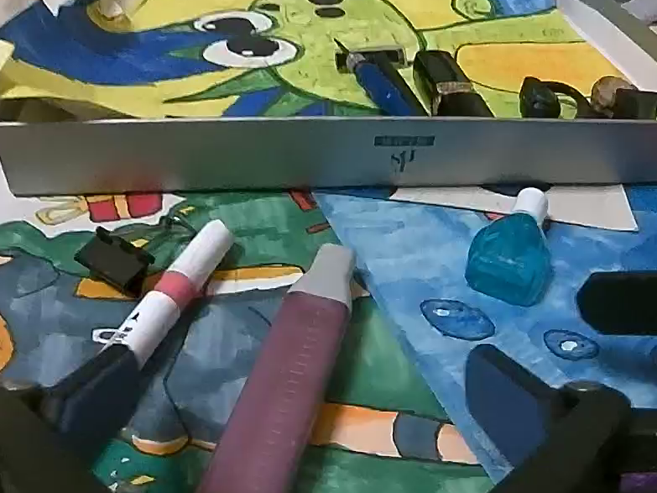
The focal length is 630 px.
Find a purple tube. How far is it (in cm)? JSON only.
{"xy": [251, 471], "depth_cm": 14.0}
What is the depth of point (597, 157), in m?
0.251
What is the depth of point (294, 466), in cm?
14.5
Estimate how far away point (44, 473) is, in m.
0.071
